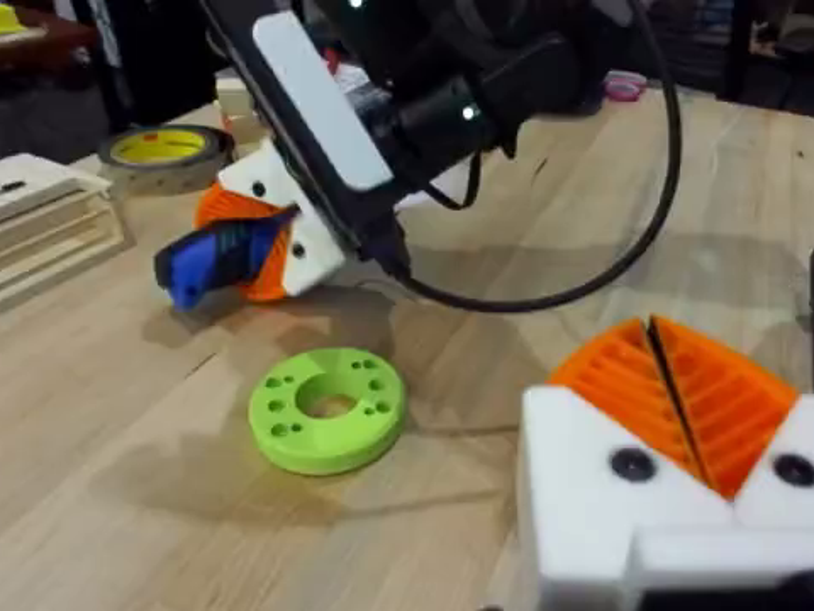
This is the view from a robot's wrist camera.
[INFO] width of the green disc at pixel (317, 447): 3.3 inches
